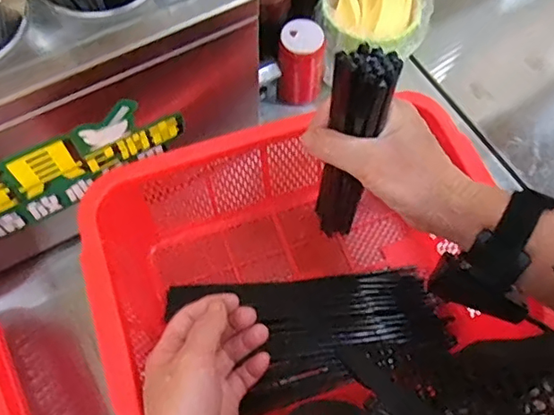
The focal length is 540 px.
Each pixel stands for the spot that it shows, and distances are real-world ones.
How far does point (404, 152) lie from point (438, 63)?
1.163 feet

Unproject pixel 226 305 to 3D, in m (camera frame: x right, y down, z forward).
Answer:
(-0.038, 0.075, 0.408)

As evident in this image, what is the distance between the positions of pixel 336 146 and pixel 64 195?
9.61 inches

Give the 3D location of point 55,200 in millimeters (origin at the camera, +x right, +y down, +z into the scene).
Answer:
(-192, -6, 466)

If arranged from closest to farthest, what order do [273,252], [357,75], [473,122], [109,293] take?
1. [357,75]
2. [109,293]
3. [273,252]
4. [473,122]

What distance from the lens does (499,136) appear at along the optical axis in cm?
61.5

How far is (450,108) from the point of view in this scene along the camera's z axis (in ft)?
2.023

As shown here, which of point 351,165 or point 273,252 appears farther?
point 273,252

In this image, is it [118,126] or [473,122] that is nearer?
[118,126]

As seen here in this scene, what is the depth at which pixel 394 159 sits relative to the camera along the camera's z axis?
369 millimetres

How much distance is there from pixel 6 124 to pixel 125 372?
0.652 ft

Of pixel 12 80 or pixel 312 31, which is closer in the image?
pixel 12 80

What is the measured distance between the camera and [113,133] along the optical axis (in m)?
0.428

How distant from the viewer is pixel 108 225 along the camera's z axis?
45.5 cm

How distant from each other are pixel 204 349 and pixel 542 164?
1.429 feet

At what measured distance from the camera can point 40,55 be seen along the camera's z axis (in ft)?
1.278

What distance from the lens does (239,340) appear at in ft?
1.381

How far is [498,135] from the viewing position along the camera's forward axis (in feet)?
2.018

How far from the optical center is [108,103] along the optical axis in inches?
16.84

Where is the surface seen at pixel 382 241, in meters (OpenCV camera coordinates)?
(0.106, 0.035, 0.540)

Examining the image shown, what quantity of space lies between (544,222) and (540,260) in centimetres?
2.6

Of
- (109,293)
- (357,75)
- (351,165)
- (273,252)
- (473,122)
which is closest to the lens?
(357,75)
